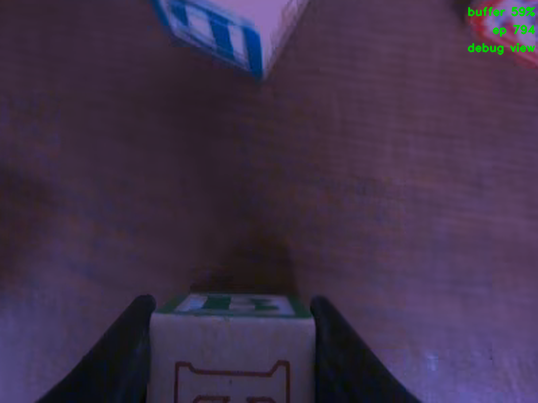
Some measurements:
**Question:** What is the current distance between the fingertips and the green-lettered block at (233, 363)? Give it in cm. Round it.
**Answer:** 2cm

